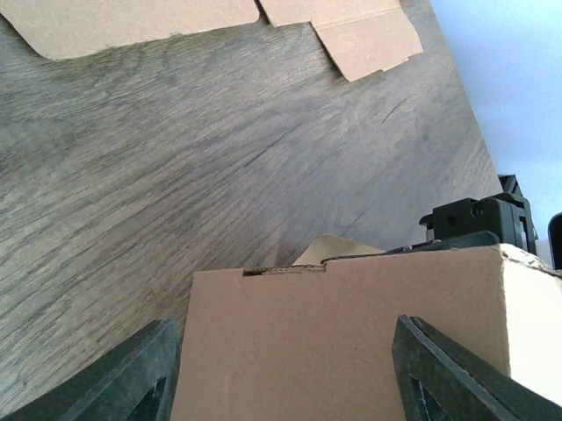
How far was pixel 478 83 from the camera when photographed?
557 mm

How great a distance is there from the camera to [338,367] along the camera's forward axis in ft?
0.375

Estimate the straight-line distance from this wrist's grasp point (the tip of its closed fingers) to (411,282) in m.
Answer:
0.039

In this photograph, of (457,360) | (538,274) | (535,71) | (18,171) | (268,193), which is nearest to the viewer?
(457,360)

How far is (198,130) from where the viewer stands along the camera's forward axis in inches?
9.33

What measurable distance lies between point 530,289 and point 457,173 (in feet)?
1.418

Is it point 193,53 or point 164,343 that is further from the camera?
point 193,53

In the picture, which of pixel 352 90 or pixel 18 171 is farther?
pixel 352 90

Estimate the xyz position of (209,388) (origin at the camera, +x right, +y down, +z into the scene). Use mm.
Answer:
(-38, 88, 172)

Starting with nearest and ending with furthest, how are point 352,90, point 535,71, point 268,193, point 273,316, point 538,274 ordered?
point 538,274
point 273,316
point 268,193
point 352,90
point 535,71

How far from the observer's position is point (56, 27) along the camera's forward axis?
0.602 ft

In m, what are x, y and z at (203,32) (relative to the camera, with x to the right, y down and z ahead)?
(-0.056, -0.124, 0.234)

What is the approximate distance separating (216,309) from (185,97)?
0.467 feet

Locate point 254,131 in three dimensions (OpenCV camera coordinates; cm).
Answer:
(-2.3, -6.4, 26.6)

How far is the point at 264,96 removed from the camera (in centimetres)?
27.7

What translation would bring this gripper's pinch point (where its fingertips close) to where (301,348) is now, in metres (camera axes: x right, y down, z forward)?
(0.006, 0.016, 0.035)

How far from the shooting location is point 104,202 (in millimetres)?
195

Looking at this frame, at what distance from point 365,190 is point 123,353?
30.0 centimetres

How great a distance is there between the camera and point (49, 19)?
182 mm

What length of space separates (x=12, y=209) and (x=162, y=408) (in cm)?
14.5

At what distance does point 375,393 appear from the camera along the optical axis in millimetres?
102

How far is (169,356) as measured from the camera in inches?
3.44

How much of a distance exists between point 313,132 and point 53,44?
0.195m

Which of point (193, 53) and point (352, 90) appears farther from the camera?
point (352, 90)

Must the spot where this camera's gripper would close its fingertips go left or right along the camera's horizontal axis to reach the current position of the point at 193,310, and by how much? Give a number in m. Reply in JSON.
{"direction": "left", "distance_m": 0.055}

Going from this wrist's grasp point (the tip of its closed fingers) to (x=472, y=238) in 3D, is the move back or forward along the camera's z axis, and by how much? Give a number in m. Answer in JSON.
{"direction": "forward", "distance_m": 0.063}

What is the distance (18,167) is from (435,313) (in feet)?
0.653
